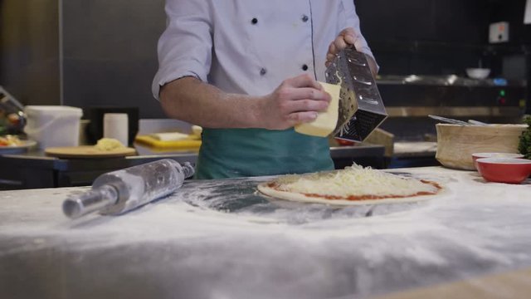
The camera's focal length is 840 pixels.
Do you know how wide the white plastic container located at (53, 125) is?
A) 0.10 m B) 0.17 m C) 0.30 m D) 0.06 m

B

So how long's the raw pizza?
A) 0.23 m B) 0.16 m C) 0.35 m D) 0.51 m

C

